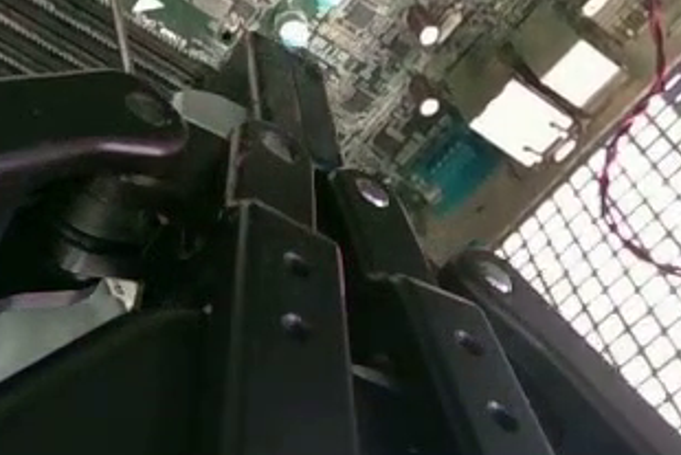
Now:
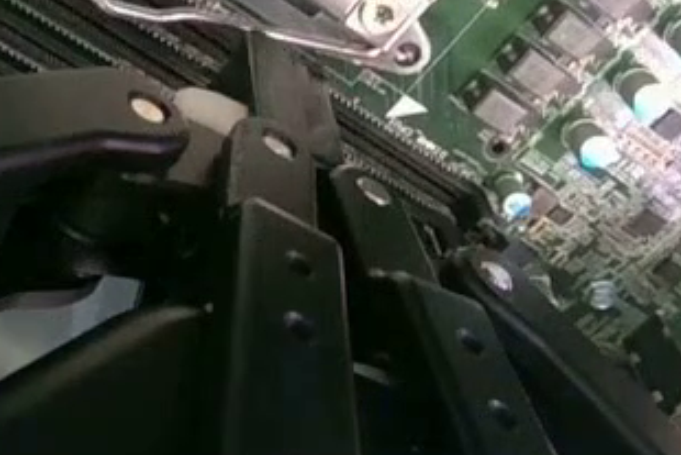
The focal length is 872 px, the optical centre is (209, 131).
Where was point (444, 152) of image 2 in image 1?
[184, 41]
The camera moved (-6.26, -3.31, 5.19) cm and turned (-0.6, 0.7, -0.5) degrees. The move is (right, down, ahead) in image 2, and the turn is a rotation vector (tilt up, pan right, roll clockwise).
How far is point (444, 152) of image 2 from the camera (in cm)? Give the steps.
Match in image 1: (184, 41)
Lens distortion: small
Corrected for the turn = (184, 41) rotated by (0.6, -0.7, 0.5) degrees = (174, 31)
Parallax in x = 174 − 444 = -270 px
Pixels from centre = 174 − 209 = -35 px
Depth = (focal length × move right − pixels from centre × move ahead) ÷ parallax = (872 × (-6.26) − (-35) × 5.19) ÷ (-270) = (-5458.72 − (-181.65)) ÷ (-270) = -5277.07 ÷ (-270) = 19.5 cm
